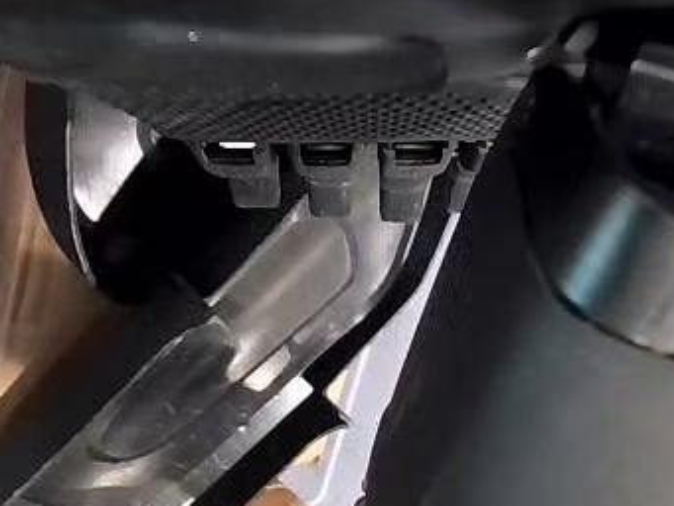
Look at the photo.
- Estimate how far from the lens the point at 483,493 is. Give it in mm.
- 71 millimetres.
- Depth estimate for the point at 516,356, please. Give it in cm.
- 6.4 centimetres.
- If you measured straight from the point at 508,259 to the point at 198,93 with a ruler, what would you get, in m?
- 0.041 metres.
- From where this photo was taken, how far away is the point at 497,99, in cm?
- 7.9 centimetres.
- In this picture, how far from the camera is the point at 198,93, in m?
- 0.072 metres.
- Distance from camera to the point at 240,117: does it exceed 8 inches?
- Nope.
